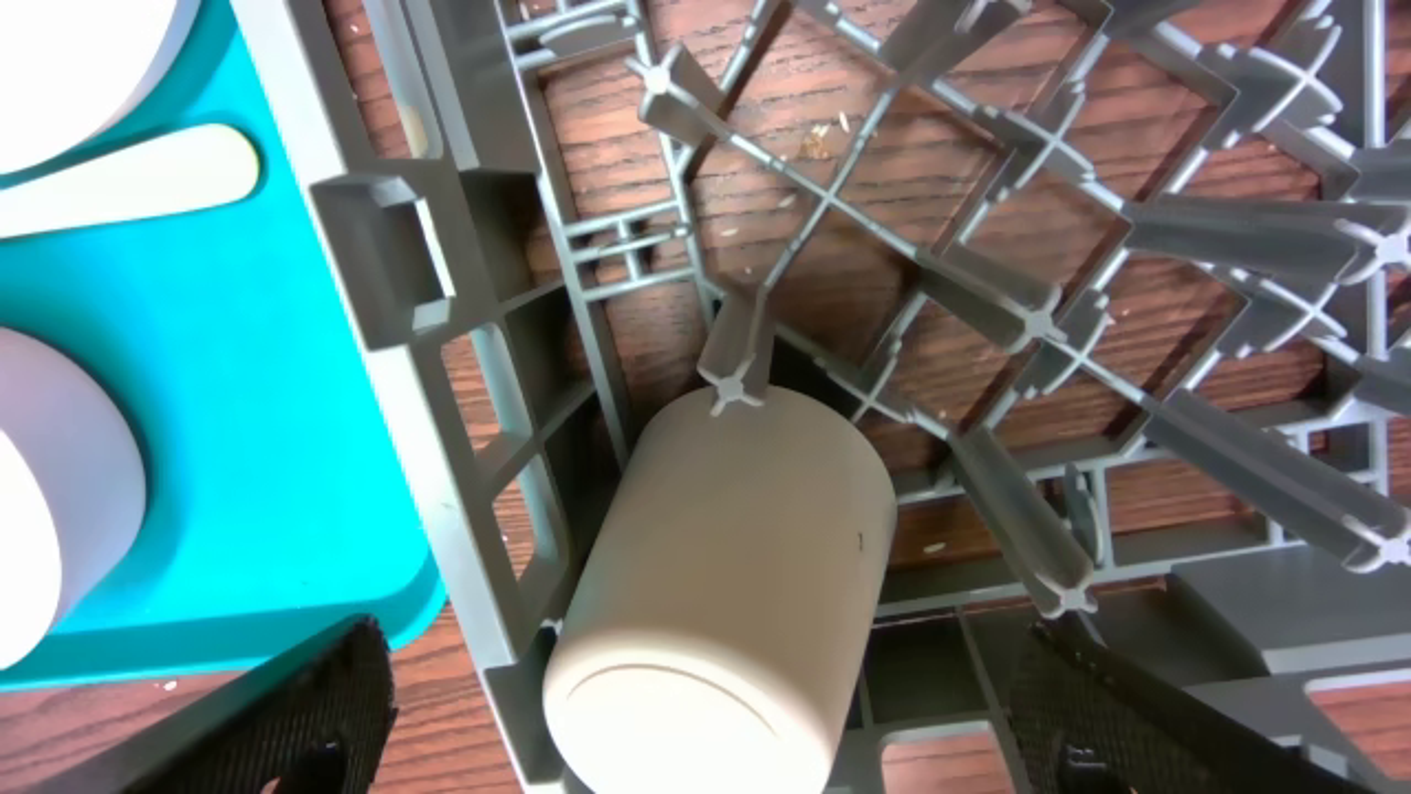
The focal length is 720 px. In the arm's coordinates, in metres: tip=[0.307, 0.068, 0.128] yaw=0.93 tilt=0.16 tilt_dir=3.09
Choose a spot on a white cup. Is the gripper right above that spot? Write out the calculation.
White cup: at (728, 596)
Going straight down, the gripper lands at: (725, 472)
Offset right in the picture ≈ 0.002 m
Offset up in the picture ≈ -0.013 m
Picture right, in the arm's axes = (cos(yaw), sin(yaw)) = (cos(0.93), sin(0.93)) = (0.598, 0.802)
Picture up, in the arm's axes = (-sin(yaw), cos(yaw)) = (-0.802, 0.598)
Move = offset right × picture right + offset up × picture up = 0.002 × (0.598, 0.802) + (-0.013) × (-0.802, 0.598) = (0.012, -0.006) m
Target = tip + move = (0.307, 0.068) + (0.012, -0.006) = (0.319, 0.062) m
Distance to move = √(0.012² + (-0.006)²) = 0.013 m
Lined up (within 0.02 m)? 0.013 < 0.02, so yes
